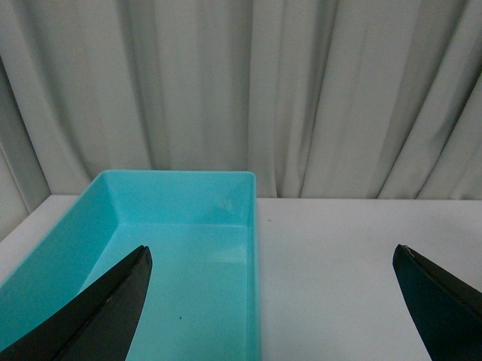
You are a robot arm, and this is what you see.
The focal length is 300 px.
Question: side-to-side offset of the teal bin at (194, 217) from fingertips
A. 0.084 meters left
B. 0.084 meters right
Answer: A

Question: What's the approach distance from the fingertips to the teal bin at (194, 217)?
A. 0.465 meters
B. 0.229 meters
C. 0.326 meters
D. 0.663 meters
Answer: C

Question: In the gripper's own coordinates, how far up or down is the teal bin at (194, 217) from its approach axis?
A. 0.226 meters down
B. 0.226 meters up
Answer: A

